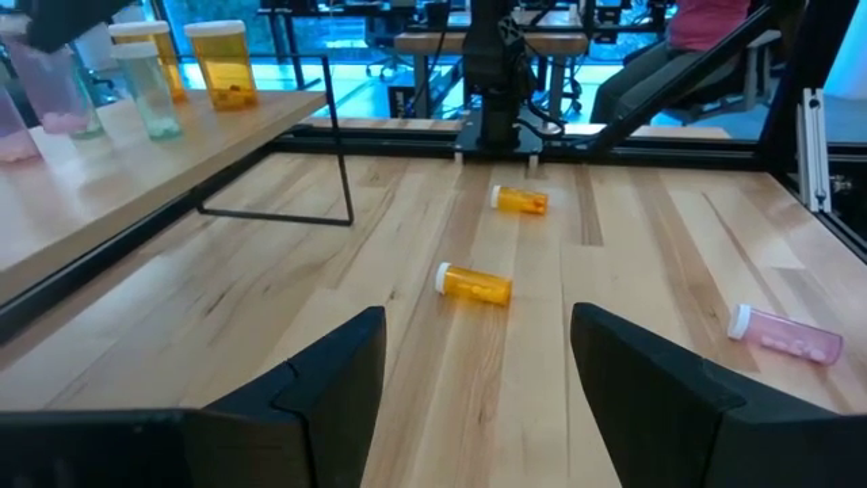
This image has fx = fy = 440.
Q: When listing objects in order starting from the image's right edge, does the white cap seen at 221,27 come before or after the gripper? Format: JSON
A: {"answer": "after"}
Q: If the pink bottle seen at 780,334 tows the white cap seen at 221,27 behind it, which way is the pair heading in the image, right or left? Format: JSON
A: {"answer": "right"}
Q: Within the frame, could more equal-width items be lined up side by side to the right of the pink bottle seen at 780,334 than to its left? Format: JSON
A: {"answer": "no"}
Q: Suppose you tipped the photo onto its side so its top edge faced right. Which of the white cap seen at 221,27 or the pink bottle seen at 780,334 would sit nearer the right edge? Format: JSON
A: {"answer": "the white cap"}
